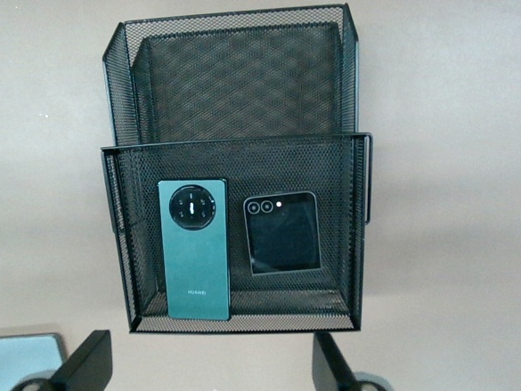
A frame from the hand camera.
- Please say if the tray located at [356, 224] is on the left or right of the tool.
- For the tray located at [356, 224], it's right.
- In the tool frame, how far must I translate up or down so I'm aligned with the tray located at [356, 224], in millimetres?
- You'd move 30 millimetres up.
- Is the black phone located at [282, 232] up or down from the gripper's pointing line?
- It's up.
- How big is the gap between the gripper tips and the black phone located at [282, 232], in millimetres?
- 196 millimetres away.
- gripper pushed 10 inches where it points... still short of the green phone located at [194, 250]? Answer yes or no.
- No.
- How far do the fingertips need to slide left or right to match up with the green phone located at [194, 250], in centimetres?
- Approximately 3.3 centimetres to the left.
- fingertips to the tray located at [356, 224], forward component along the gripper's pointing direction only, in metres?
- 0.185 metres ahead.
